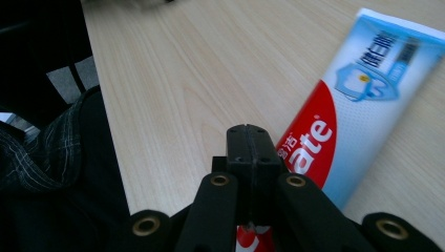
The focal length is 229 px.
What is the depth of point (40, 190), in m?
0.229
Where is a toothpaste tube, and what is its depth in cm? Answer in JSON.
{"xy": [385, 56], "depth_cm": 13.4}
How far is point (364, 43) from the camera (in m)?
0.143
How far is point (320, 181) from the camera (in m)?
0.107
